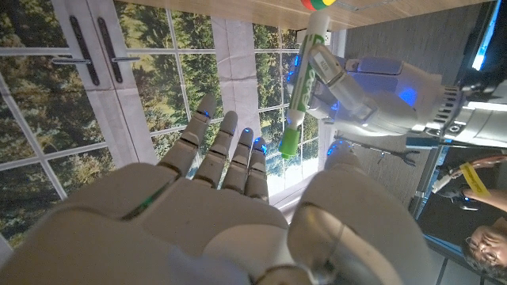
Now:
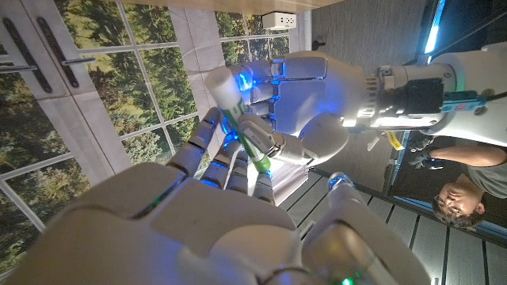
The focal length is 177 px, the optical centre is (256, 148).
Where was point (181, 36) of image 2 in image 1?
[218, 44]
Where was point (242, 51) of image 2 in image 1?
[273, 63]
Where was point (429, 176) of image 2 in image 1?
[461, 217]
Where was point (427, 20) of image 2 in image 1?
[471, 48]
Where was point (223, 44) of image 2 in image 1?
[256, 55]
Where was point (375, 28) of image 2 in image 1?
[411, 52]
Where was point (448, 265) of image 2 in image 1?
out of view
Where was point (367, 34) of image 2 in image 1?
[401, 57]
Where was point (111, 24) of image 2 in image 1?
[158, 28]
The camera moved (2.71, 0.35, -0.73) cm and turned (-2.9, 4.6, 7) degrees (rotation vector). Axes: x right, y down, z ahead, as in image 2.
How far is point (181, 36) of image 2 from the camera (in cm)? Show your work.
Same point in image 1: (218, 44)
Lens distortion: small, but non-square pixels can throw off triangulation
Depth by eye ~ 52.0 cm
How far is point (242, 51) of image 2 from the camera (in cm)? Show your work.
Same point in image 1: (273, 63)
Lens distortion: small, but non-square pixels can throw off triangulation
Depth by eye ~ 67.1 cm
